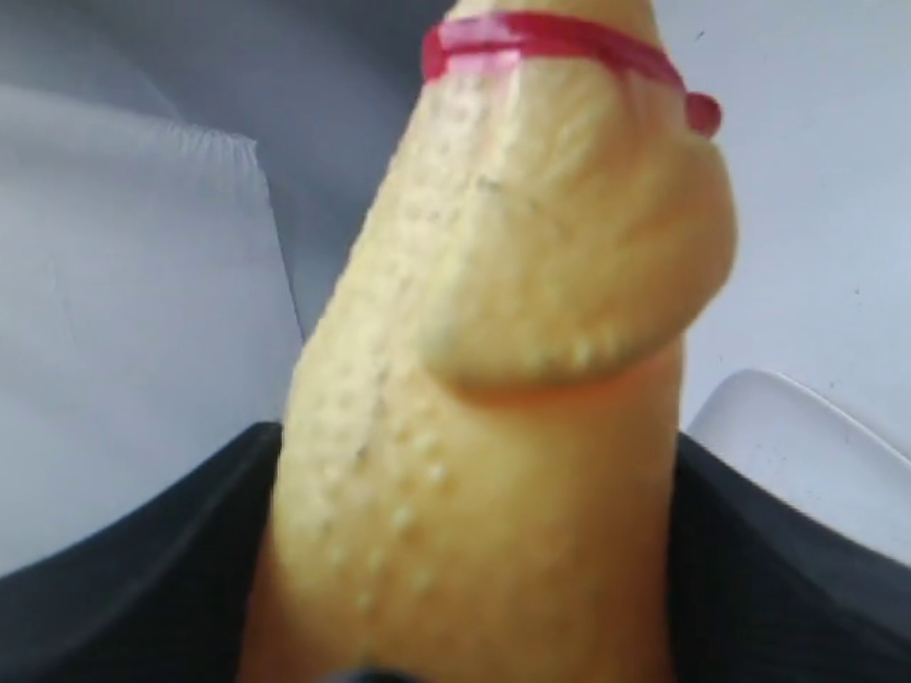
fingertip plane to the plate located at (797, 441): 20.6 cm
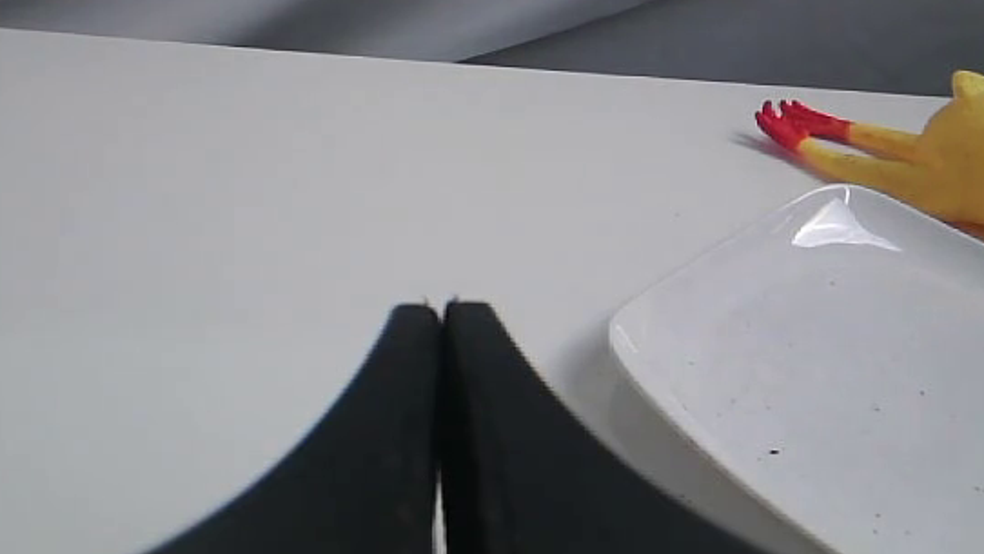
fingertip plane to the plate located at (846, 389): 22.8 cm
